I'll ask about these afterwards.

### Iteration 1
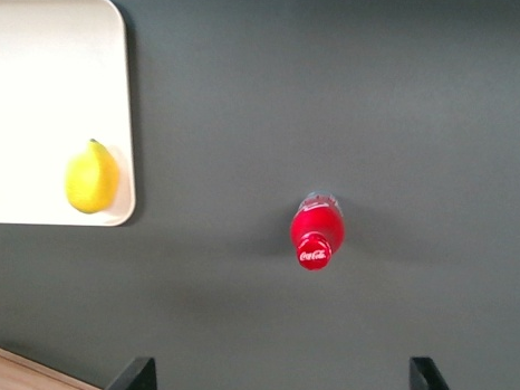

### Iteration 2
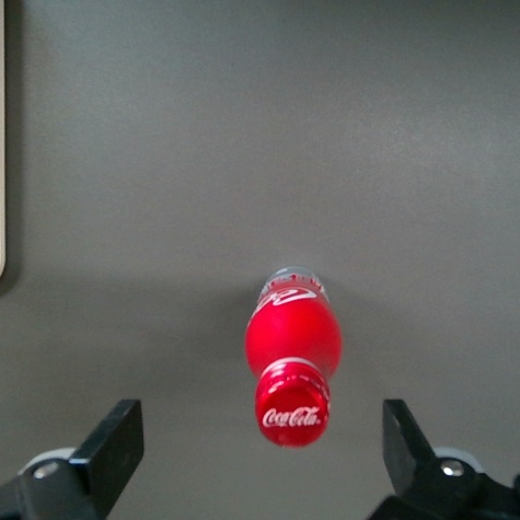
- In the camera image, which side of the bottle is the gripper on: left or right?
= left
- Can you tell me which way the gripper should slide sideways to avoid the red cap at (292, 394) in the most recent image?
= left
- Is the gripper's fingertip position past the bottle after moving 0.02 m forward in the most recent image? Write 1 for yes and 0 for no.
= 0
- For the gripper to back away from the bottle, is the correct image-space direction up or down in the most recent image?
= down
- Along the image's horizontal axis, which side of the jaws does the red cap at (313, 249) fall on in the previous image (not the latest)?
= right
